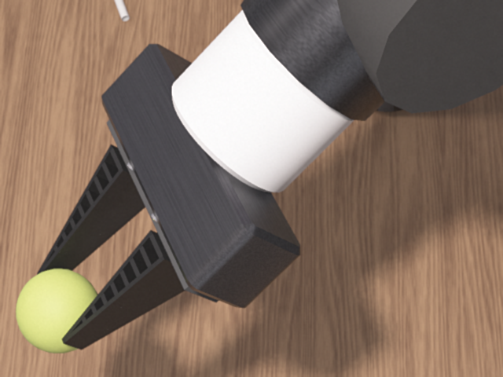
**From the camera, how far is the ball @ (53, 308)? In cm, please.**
65.0

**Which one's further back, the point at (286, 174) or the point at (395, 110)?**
point at (395, 110)

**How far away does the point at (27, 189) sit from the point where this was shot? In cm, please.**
99.2

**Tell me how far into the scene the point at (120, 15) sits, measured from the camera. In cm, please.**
106.7

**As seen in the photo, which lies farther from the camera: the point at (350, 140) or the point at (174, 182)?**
point at (350, 140)

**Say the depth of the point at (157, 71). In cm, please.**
65.0

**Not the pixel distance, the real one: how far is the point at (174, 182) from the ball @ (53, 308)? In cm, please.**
8.7

